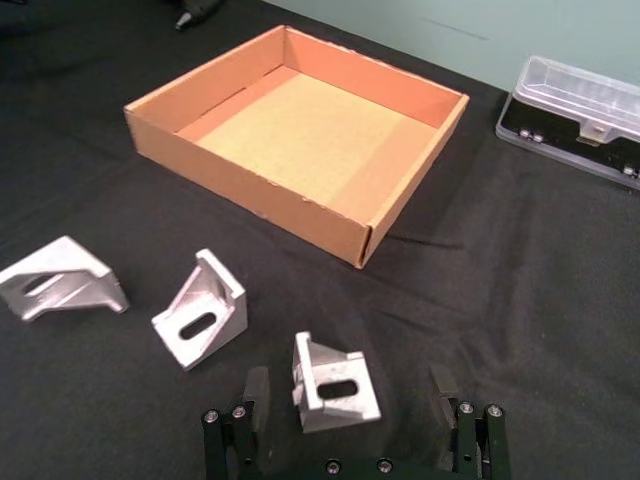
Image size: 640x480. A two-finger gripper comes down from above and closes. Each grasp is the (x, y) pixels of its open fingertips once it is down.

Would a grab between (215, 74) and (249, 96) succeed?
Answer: Yes

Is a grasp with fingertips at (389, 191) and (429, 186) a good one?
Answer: No

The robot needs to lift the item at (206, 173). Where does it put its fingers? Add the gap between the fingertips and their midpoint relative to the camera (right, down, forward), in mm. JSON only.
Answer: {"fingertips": [[396, 162], [447, 182]], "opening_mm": 44, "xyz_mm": [83, -55, 319]}

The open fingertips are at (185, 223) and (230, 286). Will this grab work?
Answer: No

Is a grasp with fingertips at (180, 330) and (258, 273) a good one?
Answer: Yes

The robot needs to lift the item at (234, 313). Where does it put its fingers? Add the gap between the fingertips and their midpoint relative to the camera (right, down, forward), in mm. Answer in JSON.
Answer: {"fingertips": [[183, 276], [237, 349]], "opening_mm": 56, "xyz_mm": [-60, 38, 214]}

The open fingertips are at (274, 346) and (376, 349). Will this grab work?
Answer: No

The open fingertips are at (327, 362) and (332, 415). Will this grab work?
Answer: No

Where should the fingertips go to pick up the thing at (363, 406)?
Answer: [[308, 328], [336, 458]]

